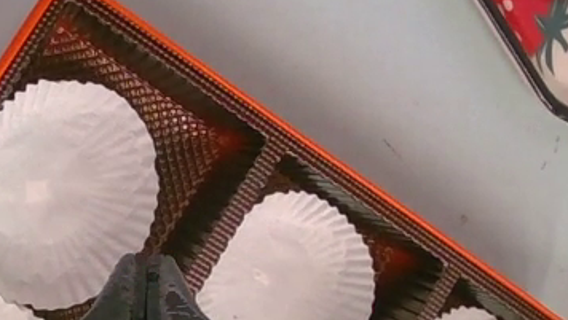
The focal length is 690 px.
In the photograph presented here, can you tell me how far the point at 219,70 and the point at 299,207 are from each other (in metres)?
0.075

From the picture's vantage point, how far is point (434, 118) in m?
0.366

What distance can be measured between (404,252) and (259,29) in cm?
12.8

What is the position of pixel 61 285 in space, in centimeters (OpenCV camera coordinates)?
(-9.5, 5.4, 28.0)

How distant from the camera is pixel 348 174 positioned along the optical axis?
0.293 m

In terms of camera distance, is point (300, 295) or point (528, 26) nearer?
point (300, 295)

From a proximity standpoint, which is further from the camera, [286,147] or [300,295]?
[300,295]

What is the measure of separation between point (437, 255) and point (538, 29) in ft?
0.457

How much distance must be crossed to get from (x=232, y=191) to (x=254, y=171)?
0.013 metres

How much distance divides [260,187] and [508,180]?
6.28 inches

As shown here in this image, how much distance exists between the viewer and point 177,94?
0.280m

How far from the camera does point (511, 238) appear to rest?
1.291 feet

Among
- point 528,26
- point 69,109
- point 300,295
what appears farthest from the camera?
point 528,26

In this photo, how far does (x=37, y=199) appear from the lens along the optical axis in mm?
277

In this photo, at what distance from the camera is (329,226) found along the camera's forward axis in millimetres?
341

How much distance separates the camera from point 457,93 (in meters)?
0.371

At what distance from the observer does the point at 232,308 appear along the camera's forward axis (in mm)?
322

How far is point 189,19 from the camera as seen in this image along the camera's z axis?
0.307 metres

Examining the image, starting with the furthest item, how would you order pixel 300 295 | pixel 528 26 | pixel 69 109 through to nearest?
pixel 528 26 > pixel 300 295 > pixel 69 109

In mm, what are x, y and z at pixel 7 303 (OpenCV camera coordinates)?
(-116, 60, 271)

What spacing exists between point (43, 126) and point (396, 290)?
188 mm

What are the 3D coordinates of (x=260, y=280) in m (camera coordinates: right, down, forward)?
(-0.012, 0.058, 0.329)

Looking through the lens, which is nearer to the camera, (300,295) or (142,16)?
(142,16)
